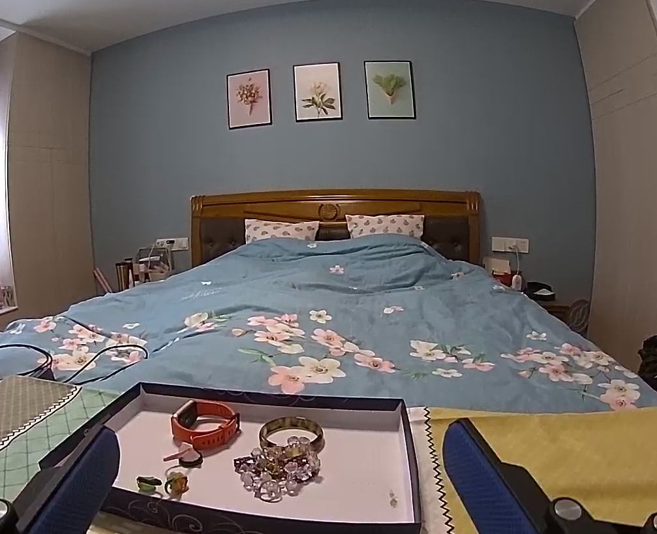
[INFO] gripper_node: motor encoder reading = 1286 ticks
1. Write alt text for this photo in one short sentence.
A shallow tray of jewelry and accessories sits in front of a bed with floral bedding in a blue-walled room.
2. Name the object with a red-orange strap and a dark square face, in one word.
Watch
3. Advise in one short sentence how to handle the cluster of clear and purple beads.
Lift the beads gently in a loose grip so they don't snag or pull apart.
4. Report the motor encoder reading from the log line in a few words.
1286 ticks
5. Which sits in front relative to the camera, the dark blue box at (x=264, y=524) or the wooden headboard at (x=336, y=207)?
The dark blue box sits closer.
